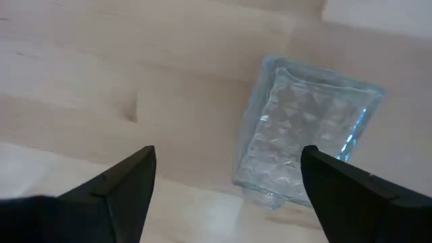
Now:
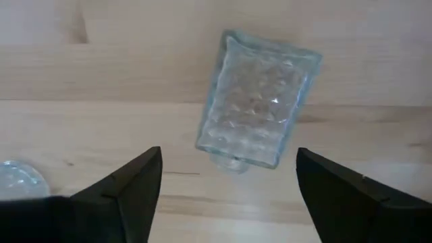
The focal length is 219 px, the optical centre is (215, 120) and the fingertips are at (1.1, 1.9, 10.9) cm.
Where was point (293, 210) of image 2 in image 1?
out of view
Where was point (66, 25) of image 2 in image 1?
[119, 103]
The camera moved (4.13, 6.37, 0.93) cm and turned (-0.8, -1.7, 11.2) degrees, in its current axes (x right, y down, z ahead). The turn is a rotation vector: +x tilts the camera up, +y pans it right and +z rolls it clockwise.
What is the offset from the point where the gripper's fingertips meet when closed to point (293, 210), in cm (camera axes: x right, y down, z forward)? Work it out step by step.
Same point in image 1: out of view, so can't triangulate
Depth by eye ≈ 20.4 cm
Right of the camera ≈ 7.4 cm
Down from the camera ≈ 8.5 cm
Offset = (right, down, depth) - fingertips = (7.4, 8.5, 20.4) - (1.1, 1.9, 10.9) = (6.3, 6.6, 9.5) cm
Would the fingertips close on that exact spot? no
